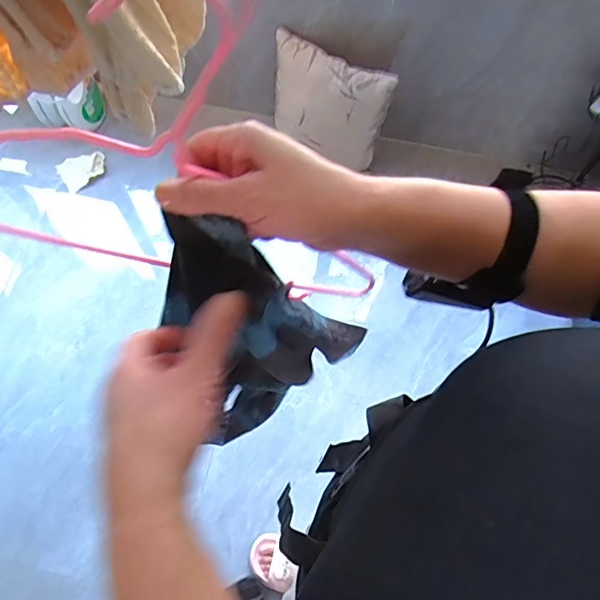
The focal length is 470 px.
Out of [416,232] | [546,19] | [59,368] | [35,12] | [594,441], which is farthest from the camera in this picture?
[59,368]

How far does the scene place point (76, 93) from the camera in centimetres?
150.0

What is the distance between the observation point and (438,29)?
4.194ft

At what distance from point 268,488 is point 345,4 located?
1.319 meters

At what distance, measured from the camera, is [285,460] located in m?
1.271

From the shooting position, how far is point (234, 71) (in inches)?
59.37

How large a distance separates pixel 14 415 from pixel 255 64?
1.252 metres

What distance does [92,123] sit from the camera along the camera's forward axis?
158.9cm

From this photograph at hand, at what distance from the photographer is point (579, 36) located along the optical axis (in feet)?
3.935

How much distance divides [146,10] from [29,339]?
41.26 inches

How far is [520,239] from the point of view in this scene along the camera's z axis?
0.308 m

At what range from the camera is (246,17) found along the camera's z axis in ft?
4.453

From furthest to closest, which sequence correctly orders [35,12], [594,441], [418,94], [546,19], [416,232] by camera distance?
[418,94] > [546,19] > [35,12] > [416,232] > [594,441]

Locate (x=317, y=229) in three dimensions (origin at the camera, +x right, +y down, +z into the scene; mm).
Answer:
(10, -42, 281)

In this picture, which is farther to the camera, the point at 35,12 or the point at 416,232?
the point at 35,12

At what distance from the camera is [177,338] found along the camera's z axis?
13.10 inches

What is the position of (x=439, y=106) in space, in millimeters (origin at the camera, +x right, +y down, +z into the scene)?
(447, -619, 1508)

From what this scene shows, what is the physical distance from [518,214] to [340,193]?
0.120 m

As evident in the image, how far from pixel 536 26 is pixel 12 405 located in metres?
1.704

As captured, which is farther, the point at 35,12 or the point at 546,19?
the point at 546,19

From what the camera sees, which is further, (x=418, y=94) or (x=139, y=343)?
(x=418, y=94)

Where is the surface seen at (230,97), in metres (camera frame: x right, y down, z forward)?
(-0.235, -0.682, 1.583)

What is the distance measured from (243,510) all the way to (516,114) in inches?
55.15
